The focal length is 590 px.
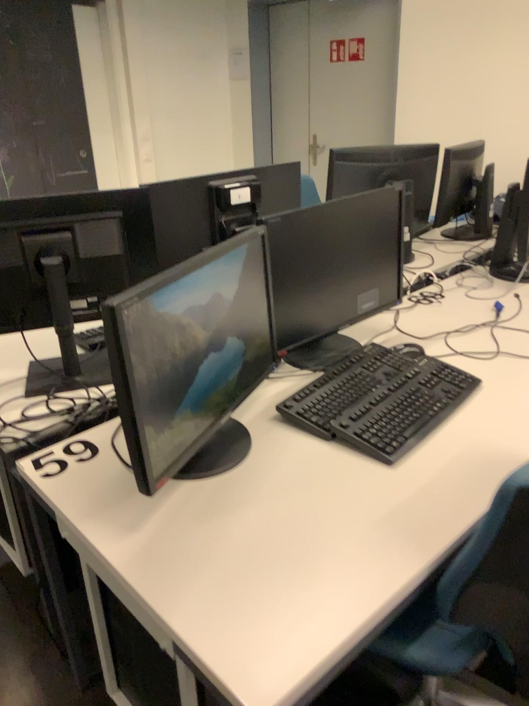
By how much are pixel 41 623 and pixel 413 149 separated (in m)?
2.33

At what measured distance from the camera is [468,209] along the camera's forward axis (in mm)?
2803

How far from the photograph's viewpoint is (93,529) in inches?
42.3

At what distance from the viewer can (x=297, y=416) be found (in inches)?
53.2

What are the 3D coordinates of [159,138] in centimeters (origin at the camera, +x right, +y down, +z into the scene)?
(-78, -157, 442)

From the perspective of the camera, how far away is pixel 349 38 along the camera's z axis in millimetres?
3982

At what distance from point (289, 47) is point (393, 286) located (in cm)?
332

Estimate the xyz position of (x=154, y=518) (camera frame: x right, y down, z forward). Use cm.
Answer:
(-20, 32, 109)

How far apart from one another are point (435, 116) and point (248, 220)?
2256 mm

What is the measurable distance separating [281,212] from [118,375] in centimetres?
81

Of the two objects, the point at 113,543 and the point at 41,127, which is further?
the point at 41,127

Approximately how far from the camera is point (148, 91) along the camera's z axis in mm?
4227

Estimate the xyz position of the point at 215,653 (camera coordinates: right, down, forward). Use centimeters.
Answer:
(-7, 44, 83)

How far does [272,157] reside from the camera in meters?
4.80

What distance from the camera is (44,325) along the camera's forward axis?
1.58m

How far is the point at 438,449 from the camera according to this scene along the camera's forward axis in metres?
1.27

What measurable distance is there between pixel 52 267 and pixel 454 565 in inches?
45.7

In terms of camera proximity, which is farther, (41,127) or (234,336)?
(41,127)

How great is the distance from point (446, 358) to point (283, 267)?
1.83 ft

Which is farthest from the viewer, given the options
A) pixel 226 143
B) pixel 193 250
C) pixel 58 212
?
pixel 226 143

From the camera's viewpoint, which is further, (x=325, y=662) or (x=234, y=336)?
(x=234, y=336)

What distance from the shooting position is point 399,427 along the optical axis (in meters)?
1.30

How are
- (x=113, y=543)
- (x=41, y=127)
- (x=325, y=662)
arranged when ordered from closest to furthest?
(x=325, y=662) → (x=113, y=543) → (x=41, y=127)
